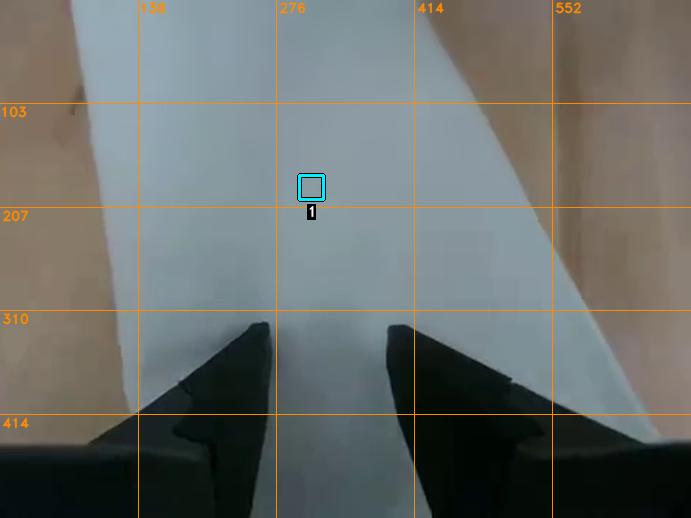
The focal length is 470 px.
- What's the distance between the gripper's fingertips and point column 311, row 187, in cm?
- 4.4 cm
